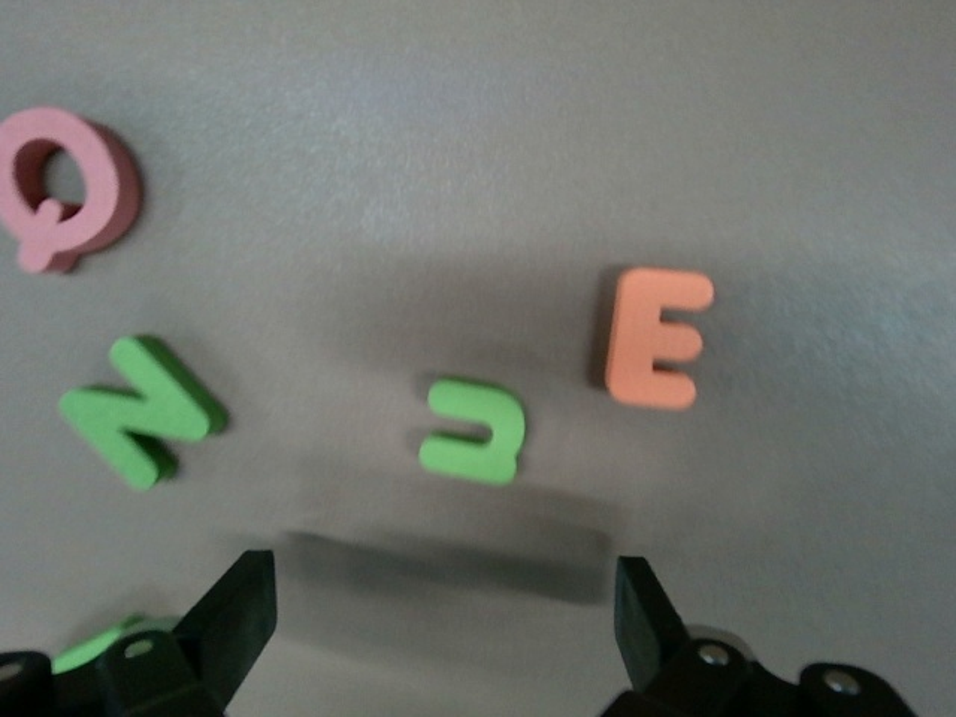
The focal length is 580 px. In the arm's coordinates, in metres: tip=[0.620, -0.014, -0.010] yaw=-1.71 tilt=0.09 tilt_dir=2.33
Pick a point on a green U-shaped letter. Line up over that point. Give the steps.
Green U-shaped letter: at (504, 435)
Spot straight below the gripper: (446, 583)
Gap right in the picture ≈ 0.017 m
Gap up in the picture ≈ 0.049 m
Picture right, in the arm's axes = (cos(yaw), sin(yaw)) = (cos(-1.71), sin(-1.71)) = (-0.139, -0.990)
Picture up, in the arm's axes = (-sin(yaw), cos(yaw)) = (0.990, -0.139)
Move = gap right * picture right + gap up * picture up = 0.017 * (-0.139, -0.990) + 0.049 * (0.990, -0.139) = (0.046, -0.024) m
New position = tip + move = (0.620, -0.014) + (0.046, -0.024) = (0.666, -0.038) m
Distance to move = sqrt(0.046^2 + (-0.024)^2) = 0.052 m
Lined up before moving (within 0.02 m)? 0.052 >= 0.02, so no
